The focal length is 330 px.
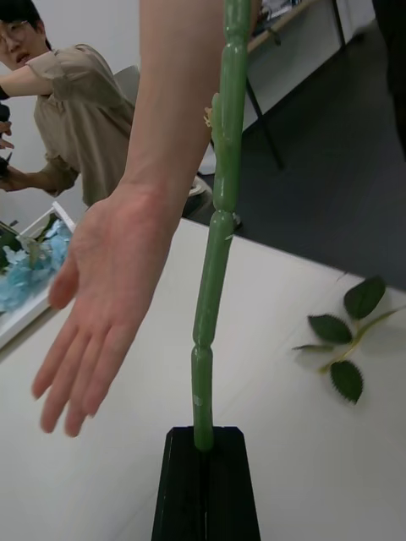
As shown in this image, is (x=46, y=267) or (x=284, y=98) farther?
(x=284, y=98)

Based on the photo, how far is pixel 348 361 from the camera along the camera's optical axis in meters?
0.325

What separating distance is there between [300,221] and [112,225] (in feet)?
5.257

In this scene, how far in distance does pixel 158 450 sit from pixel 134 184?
0.991 feet

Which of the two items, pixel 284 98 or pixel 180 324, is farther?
pixel 284 98

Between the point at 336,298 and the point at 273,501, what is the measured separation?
0.224 metres

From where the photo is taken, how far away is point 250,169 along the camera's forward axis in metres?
2.373

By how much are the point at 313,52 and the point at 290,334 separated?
10.896ft

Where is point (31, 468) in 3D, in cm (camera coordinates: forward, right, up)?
(45.6, -23.1, -27.4)

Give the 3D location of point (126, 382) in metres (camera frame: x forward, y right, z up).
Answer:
(0.477, -0.104, -0.160)

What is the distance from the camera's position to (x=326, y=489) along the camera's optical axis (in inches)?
10.82

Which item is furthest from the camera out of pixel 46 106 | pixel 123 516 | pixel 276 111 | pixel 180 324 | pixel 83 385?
pixel 276 111

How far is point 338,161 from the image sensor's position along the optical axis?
1897 mm

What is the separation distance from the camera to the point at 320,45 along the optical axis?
2899mm

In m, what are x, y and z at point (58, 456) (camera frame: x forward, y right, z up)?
(0.446, -0.190, -0.250)

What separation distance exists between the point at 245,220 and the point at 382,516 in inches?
70.86

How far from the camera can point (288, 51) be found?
2756 millimetres

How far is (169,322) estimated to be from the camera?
520 mm

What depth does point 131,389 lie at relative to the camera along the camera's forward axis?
464mm

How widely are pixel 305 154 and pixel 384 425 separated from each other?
2121 millimetres

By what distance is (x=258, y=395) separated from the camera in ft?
1.192

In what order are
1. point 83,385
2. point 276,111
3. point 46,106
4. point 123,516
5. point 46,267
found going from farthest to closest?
point 276,111
point 46,106
point 46,267
point 123,516
point 83,385

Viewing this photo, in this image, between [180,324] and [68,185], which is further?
[68,185]
